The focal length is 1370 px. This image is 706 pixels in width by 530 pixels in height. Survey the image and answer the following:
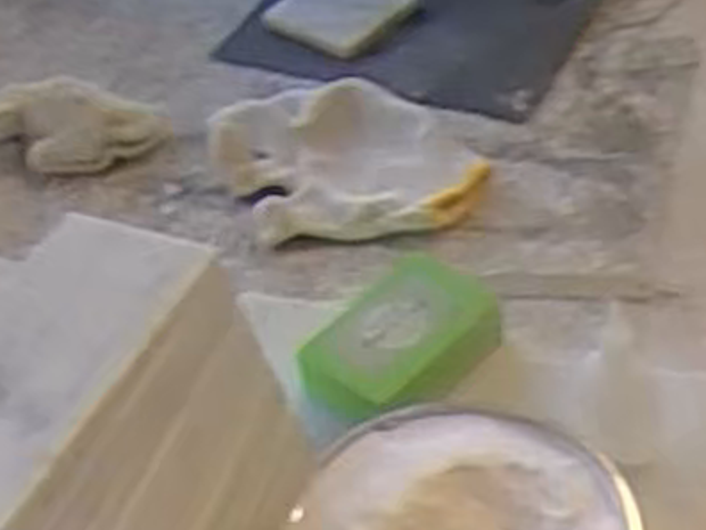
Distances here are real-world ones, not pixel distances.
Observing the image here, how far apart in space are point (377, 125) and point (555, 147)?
0.346ft

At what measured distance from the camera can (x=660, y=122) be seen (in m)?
0.816

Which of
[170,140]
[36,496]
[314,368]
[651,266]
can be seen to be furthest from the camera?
[170,140]

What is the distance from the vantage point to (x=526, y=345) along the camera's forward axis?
708mm

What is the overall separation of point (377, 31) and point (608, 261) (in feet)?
0.778

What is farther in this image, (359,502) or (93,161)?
(93,161)

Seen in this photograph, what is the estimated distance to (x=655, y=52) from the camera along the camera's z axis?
0.861 meters

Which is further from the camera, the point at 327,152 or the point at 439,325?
the point at 327,152

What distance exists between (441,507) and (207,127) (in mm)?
331

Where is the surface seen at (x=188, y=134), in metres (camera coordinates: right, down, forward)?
(-0.097, -0.076, 0.819)

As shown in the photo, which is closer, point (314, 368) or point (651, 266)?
point (314, 368)

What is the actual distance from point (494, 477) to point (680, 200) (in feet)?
0.834

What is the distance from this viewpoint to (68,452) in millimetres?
490

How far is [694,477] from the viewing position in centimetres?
62.2

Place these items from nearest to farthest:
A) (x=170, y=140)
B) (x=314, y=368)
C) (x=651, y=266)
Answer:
(x=314, y=368) → (x=651, y=266) → (x=170, y=140)

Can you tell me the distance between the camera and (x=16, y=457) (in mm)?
488

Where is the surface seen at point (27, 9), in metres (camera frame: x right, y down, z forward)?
(-0.210, -0.165, 0.912)

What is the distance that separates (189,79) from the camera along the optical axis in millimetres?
853

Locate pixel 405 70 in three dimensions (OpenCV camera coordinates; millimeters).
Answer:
(33, -120, 855)

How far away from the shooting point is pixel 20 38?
90.3cm

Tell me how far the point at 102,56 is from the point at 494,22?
24.8cm

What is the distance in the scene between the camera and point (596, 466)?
23.15 inches
